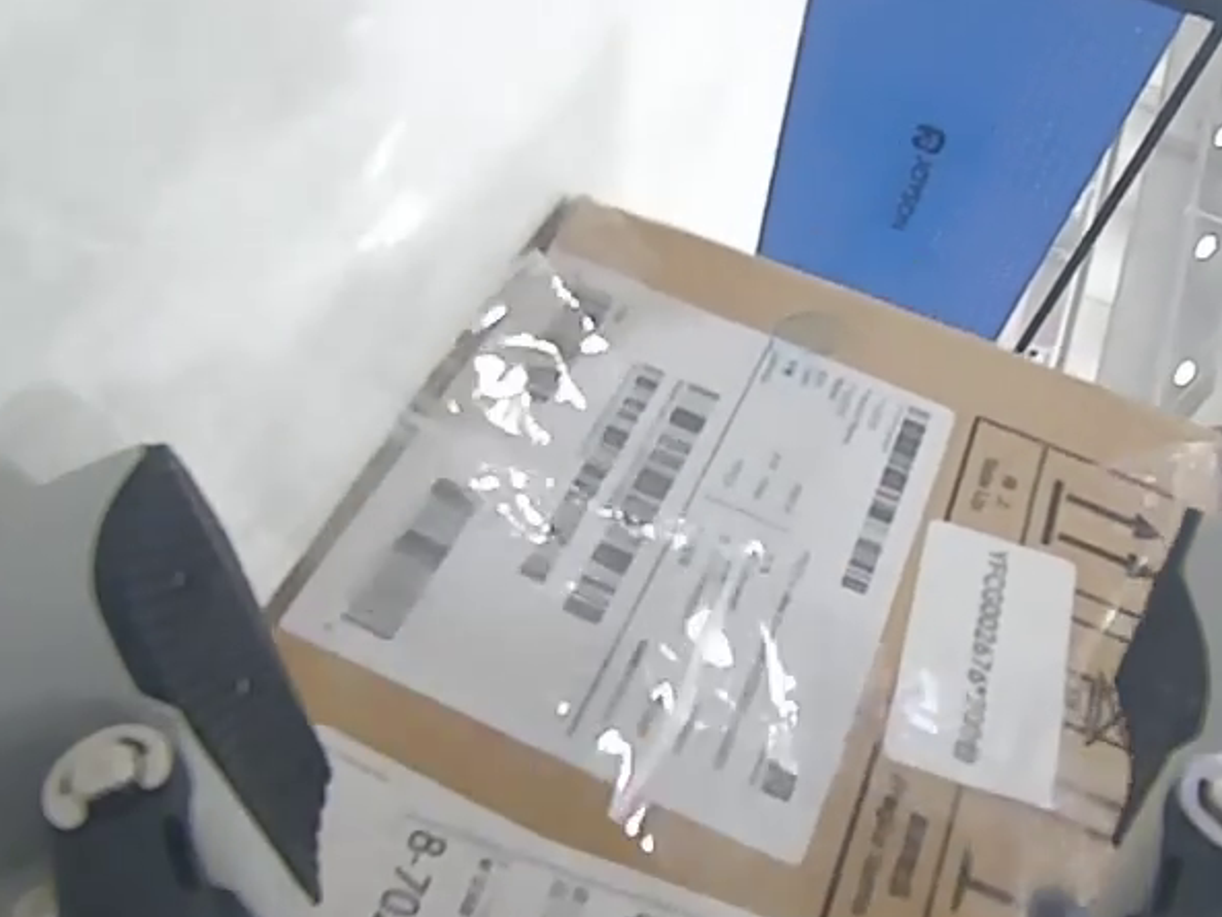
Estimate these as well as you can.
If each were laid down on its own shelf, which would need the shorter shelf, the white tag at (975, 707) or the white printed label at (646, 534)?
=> the white tag
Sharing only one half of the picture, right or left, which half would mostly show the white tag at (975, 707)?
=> right
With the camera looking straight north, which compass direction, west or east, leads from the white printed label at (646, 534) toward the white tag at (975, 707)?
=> east
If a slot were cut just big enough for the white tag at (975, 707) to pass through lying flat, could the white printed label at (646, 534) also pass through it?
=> no
